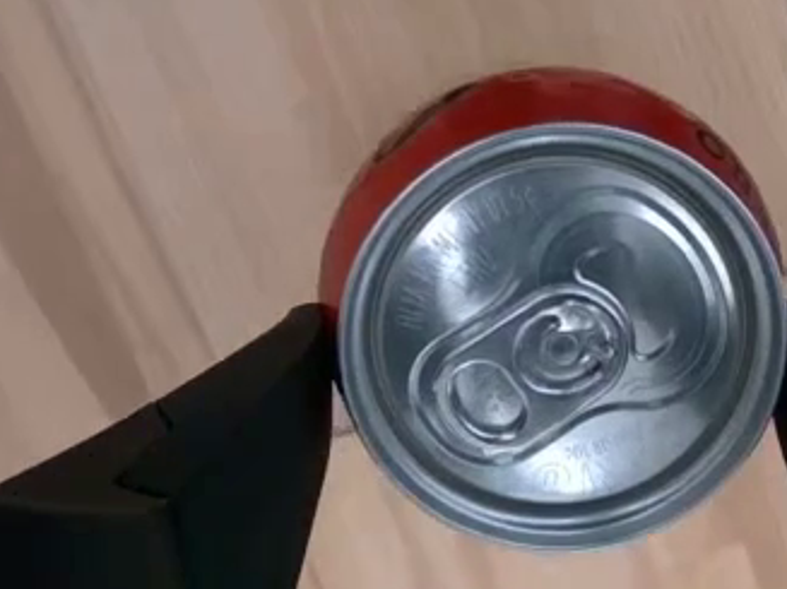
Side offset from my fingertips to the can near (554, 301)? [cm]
Left by 0.3cm
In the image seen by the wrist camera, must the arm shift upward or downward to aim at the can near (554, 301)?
Up
